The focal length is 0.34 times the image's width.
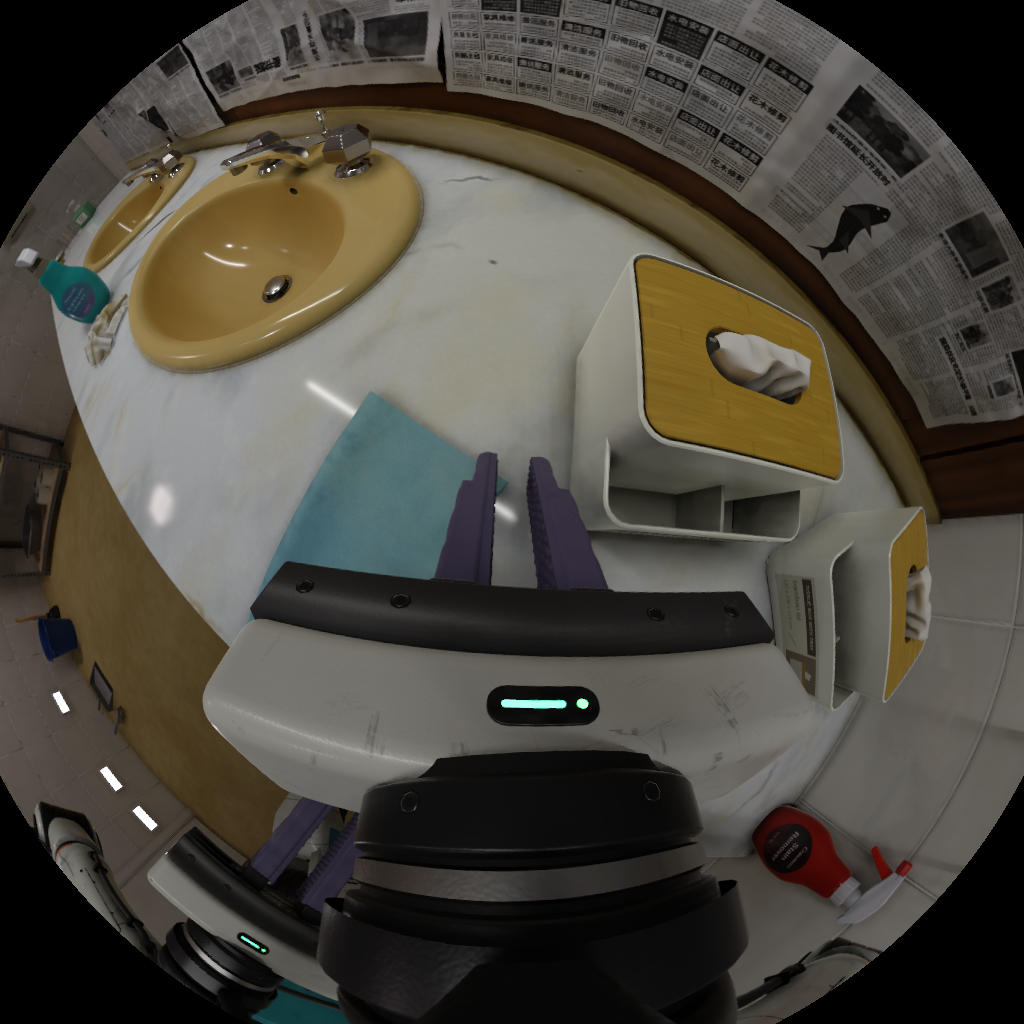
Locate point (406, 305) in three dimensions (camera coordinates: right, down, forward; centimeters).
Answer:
(-8.6, -16.8, 23.9)

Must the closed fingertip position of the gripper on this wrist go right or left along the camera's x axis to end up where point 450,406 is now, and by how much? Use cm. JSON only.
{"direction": "left", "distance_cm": 4.4}

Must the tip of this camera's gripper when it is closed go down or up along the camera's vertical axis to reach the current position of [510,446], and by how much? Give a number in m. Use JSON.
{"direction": "up", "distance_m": 0.022}

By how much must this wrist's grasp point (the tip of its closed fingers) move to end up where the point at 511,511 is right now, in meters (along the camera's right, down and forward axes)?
(-0.001, 0.023, 0.028)

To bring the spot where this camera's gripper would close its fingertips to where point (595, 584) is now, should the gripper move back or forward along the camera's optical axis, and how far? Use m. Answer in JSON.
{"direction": "back", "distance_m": 0.107}

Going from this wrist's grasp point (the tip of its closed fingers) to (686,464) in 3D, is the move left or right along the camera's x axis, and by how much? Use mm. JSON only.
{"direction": "right", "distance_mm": 83}

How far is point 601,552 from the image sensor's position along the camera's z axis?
0.237 m

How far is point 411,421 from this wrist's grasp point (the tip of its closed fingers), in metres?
0.082

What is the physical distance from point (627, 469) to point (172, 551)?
0.382 m

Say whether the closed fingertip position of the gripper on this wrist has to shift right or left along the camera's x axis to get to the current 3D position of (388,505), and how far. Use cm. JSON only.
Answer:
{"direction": "left", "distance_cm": 8.4}

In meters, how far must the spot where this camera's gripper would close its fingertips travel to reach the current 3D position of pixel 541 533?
0.077

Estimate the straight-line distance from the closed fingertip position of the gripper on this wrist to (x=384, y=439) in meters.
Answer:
0.094

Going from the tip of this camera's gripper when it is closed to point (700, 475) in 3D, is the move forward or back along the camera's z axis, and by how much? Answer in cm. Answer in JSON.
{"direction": "back", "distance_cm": 3.8}

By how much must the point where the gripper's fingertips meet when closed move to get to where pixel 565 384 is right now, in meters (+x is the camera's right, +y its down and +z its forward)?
(0.039, -0.071, 0.036)

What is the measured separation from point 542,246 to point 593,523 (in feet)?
0.838

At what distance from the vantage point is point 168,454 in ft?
0.704

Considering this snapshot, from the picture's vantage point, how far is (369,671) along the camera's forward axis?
53mm

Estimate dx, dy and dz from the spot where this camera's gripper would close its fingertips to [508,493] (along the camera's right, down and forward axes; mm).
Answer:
(-3, 11, 28)

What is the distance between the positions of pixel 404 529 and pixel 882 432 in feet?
1.778

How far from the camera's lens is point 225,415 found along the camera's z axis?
222 mm
